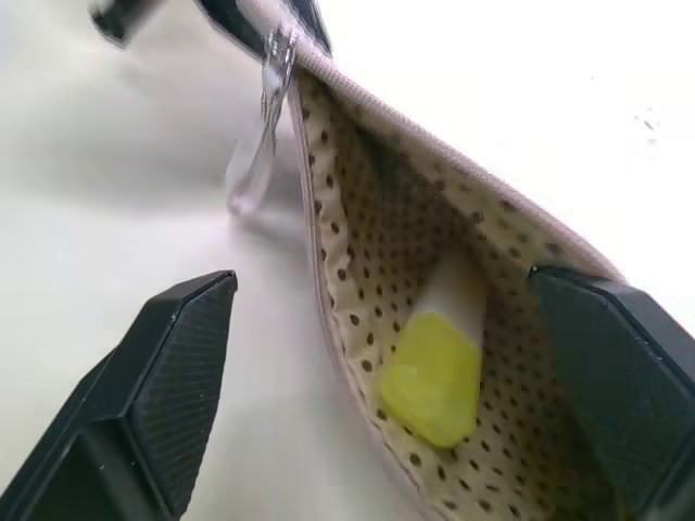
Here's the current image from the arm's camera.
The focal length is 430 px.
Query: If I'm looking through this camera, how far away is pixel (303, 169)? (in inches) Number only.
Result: 4.7
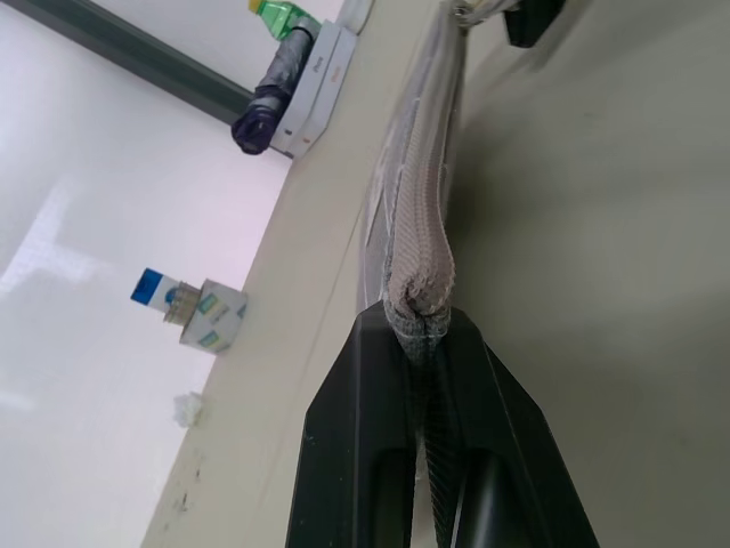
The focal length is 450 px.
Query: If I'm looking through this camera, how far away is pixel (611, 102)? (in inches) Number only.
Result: 5.5
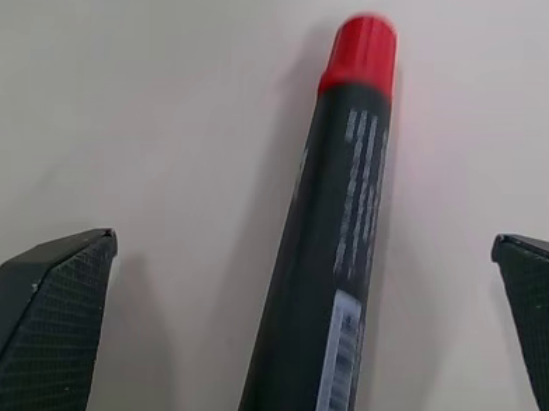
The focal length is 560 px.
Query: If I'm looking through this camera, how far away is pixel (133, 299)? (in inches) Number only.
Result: 4.0
